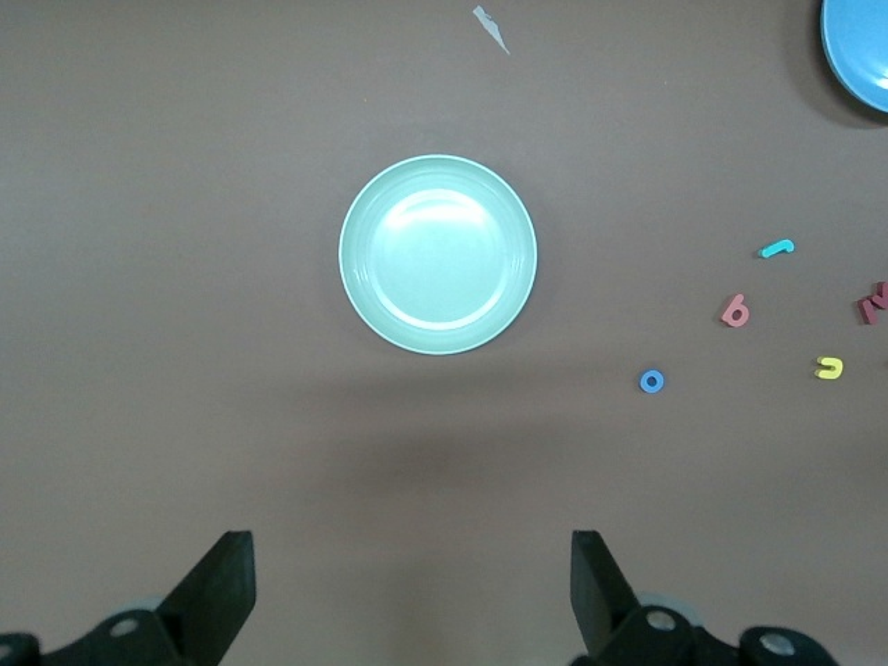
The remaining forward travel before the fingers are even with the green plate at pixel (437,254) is 39.7 centimetres.
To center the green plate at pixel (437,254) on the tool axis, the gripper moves 0.1 centimetres left and 11.4 centimetres up.
